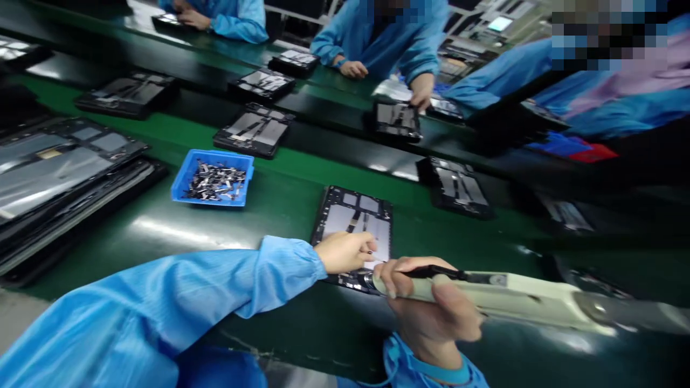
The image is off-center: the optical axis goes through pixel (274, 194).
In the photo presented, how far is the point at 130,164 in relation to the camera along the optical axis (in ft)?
0.940

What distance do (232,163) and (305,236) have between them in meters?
0.247

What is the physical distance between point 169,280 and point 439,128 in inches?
45.21

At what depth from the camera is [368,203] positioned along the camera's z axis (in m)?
0.375

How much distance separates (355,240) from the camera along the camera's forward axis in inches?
9.98

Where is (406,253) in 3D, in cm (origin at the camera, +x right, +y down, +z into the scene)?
(27.8, 16.6, 35.9)

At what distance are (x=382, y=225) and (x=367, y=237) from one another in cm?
11.4

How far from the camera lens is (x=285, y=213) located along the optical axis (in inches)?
13.99

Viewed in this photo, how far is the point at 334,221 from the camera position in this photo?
331 mm

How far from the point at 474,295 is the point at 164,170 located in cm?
45.0

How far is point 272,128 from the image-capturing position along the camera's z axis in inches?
18.59

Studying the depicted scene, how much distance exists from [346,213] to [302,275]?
196 millimetres

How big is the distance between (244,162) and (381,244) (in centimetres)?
34.3

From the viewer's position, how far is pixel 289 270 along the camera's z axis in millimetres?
210

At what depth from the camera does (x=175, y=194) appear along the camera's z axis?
11.22 inches

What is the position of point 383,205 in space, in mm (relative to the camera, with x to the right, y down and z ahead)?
(242, 33, 378)

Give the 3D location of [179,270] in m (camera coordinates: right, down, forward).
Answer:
(-0.107, 0.116, 0.193)

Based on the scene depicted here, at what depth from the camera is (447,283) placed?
0.437ft
